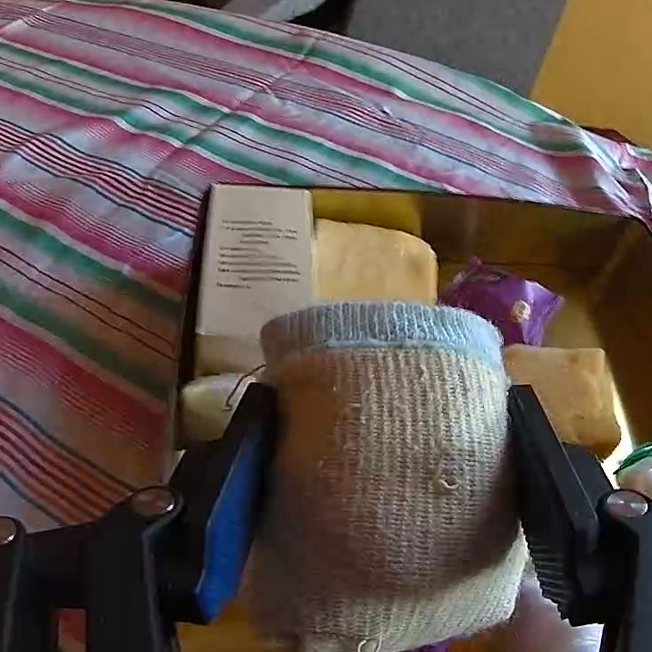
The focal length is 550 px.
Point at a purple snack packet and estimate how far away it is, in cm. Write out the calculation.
Location: (517, 305)
Edges: (456, 274), (546, 328)
Apparent size = sqrt((546 - 456)^2 + (328 - 274)^2) = 105 px
True size ≈ 5.8 cm
Distance from the camera = focal length * true size / apparent size = 550 * 5.8 / 105 = 30.4 cm
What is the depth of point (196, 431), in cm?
19.3
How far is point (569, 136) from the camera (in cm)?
48.6
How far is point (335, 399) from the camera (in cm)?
10.1
